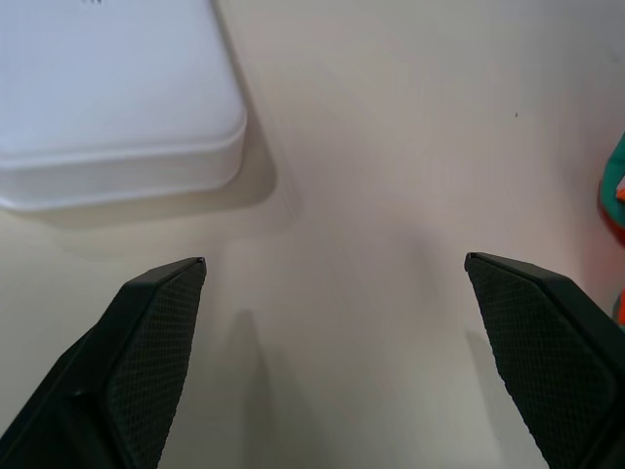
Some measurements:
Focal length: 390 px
Query: Could you estimate how far the surface at (161,221) is from the camera? (Unit: millimetres)
Result: 131
Query: Could you estimate how far the surface at (238,311) is from the camera? (Unit: millimetres)
Result: 122
Query: Could you estimate how far the surface at (150,445) is from the camera? (Unit: millimetres)
Result: 67
Query: Could you estimate how far the surface at (151,374) is from the camera? (Unit: millimetres)
Result: 67
